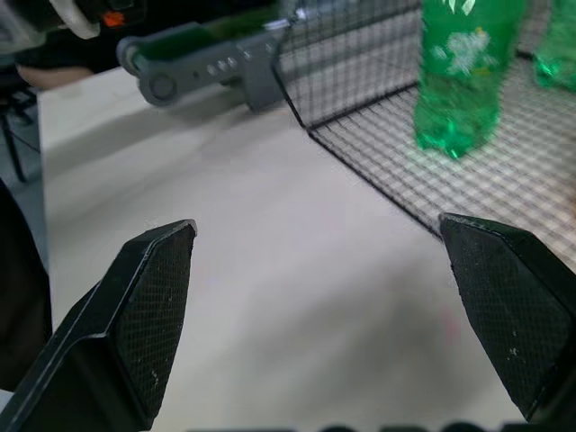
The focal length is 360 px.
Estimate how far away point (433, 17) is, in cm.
22.7
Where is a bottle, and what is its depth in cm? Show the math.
Position in the image: (469, 40)
Edges: (421, 73), (502, 80)
Size in pixels = sqrt((502 - 421)^2 + (80 - 73)^2) = 81 px
True size: about 5.3 cm
Distance from the camera = focal length * true size / size in pixels = 360 * 5.3 / 81 = 23.6 cm
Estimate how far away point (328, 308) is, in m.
0.197
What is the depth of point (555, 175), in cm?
24.8
